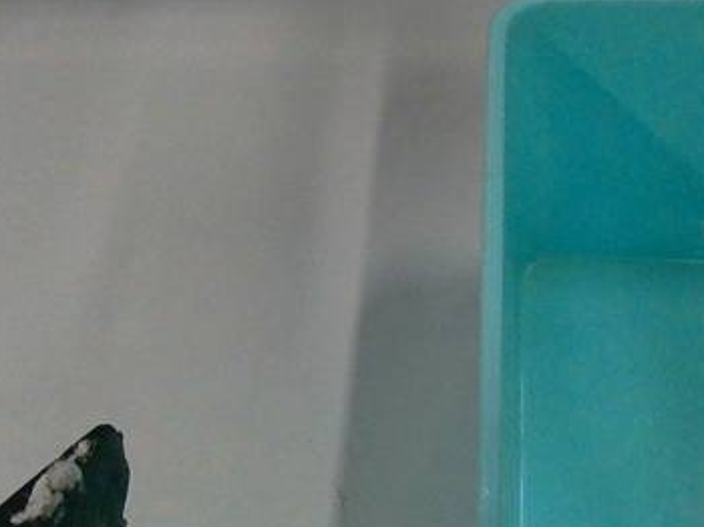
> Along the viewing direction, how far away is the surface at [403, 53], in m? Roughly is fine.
0.32
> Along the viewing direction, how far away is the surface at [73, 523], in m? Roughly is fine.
0.09
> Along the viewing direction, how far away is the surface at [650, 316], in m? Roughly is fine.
0.24
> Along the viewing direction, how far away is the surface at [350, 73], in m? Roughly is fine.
0.32
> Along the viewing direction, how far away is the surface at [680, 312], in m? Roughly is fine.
0.24
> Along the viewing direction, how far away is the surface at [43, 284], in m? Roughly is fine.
0.28
